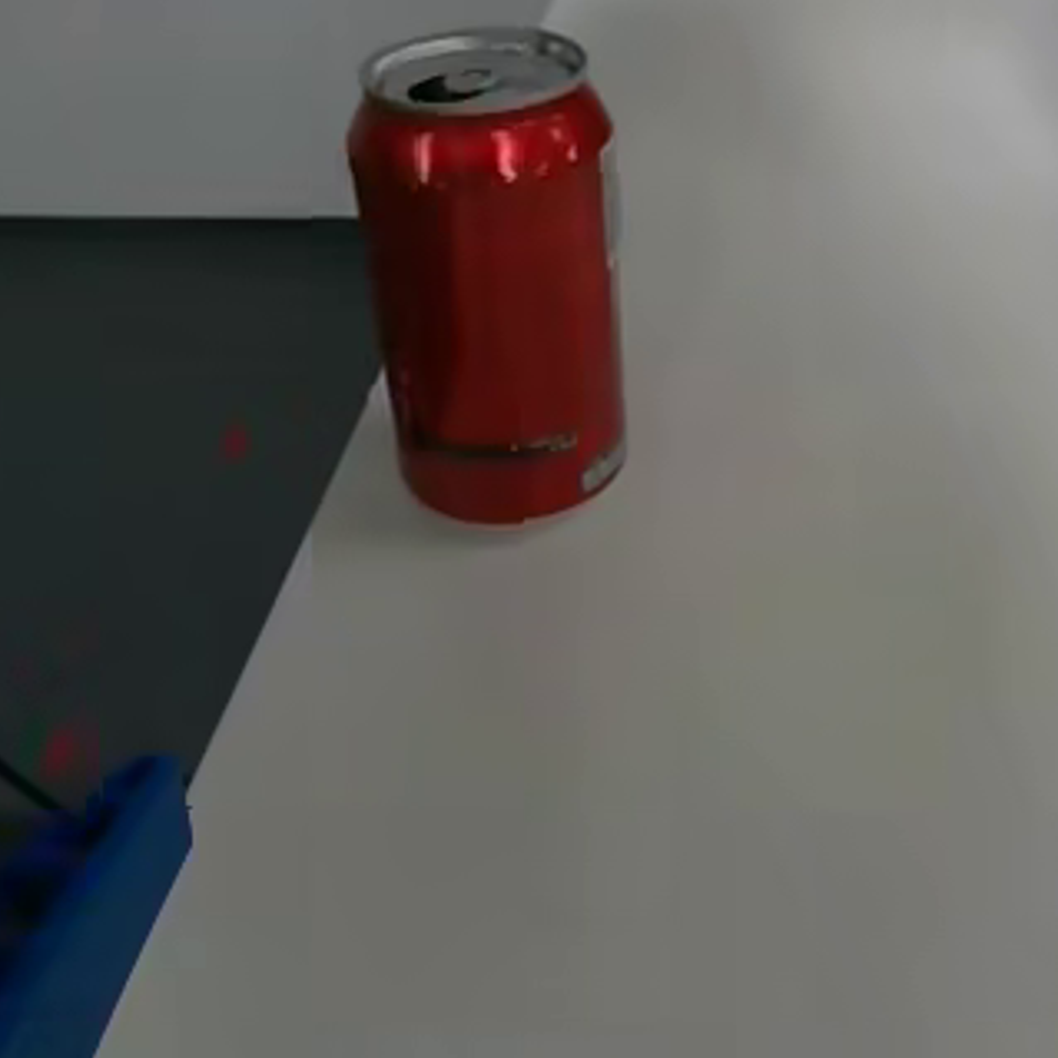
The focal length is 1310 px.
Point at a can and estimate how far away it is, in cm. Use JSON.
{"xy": [485, 203], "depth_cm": 30.2}
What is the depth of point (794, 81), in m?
0.637
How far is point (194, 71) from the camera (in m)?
2.081
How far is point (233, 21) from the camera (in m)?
2.020
